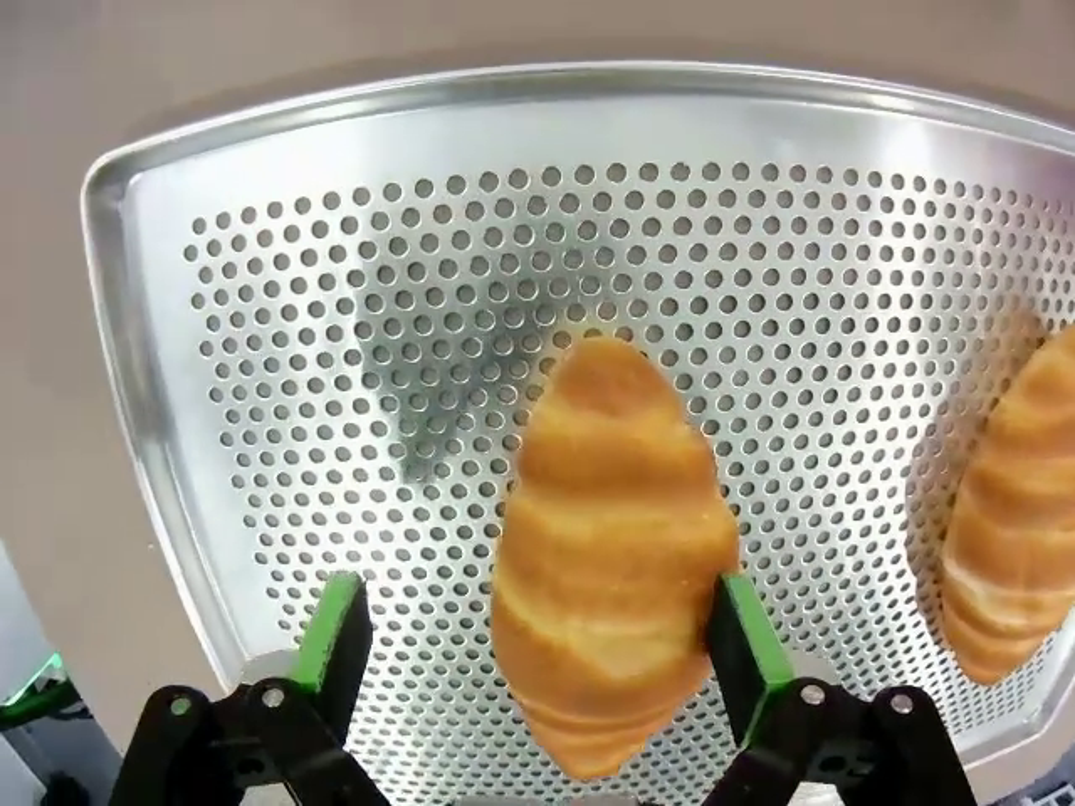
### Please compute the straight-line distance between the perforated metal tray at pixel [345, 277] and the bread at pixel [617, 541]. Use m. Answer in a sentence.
distance from the perforated metal tray at pixel [345, 277] to the bread at pixel [617, 541] is roughly 0.095 metres

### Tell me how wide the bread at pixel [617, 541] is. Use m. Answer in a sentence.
The breadth of the bread at pixel [617, 541] is about 0.052 metres.

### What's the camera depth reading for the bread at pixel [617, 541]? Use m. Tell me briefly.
The bread at pixel [617, 541] sits 0.132 metres from the camera.

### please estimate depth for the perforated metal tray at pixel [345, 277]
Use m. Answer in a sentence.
The camera is separated from the perforated metal tray at pixel [345, 277] by 0.152 metres.

